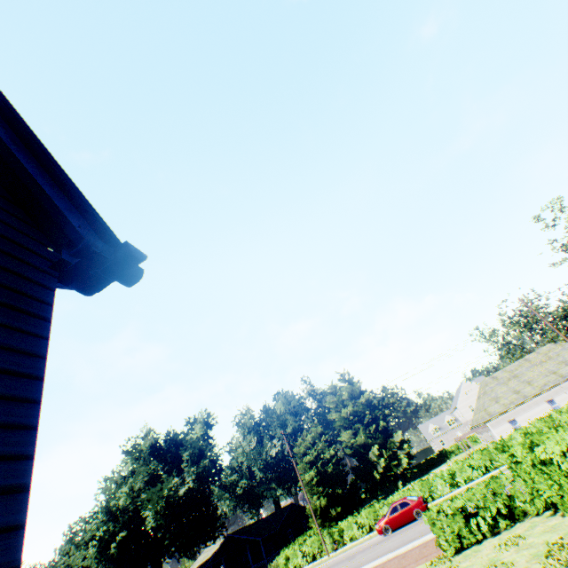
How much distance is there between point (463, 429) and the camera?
76812 millimetres

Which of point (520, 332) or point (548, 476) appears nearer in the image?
point (548, 476)

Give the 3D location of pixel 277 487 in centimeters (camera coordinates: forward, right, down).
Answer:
(5919, -139, 4245)

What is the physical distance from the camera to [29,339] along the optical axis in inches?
79.9

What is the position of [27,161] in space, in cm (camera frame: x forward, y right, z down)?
(241, -218, -104)

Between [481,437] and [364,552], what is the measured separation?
30522mm

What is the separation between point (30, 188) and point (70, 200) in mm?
282

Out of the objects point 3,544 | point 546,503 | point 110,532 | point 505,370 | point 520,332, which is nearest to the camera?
point 3,544

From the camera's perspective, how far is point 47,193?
2.42 meters

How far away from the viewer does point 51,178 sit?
257 cm

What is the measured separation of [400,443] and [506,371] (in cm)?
2859

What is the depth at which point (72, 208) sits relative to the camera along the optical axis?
2.61 m

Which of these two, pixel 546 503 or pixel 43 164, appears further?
pixel 546 503

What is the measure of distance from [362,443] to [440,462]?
18067 mm

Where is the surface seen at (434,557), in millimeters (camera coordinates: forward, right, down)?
(14523, 7693, 14002)

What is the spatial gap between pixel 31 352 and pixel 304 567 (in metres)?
38.0

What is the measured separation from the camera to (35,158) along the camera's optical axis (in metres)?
2.52

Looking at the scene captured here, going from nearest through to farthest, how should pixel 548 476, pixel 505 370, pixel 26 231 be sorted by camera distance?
pixel 26 231 < pixel 548 476 < pixel 505 370

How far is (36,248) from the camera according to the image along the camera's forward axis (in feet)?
8.30

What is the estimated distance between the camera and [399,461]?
180 ft

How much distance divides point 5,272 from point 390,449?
69406mm

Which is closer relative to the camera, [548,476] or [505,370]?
[548,476]

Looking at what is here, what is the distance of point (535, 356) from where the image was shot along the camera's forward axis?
40188mm
